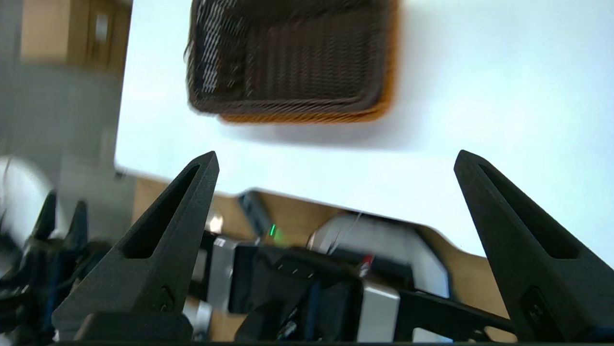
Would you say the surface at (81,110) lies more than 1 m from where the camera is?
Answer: Yes.
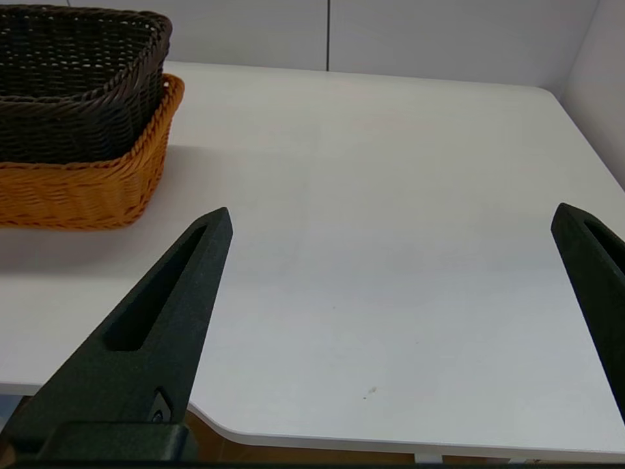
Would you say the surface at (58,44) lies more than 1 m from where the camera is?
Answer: No.
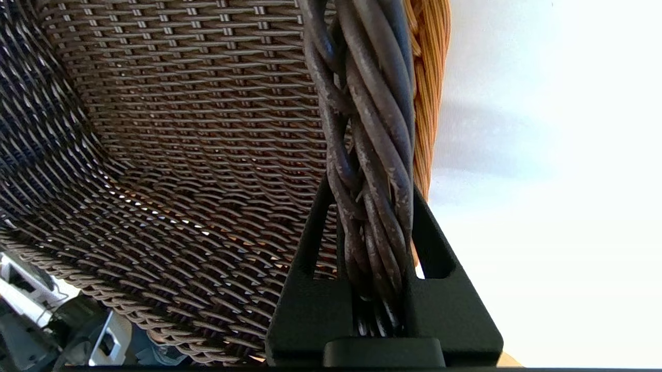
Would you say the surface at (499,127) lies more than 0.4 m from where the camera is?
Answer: No.
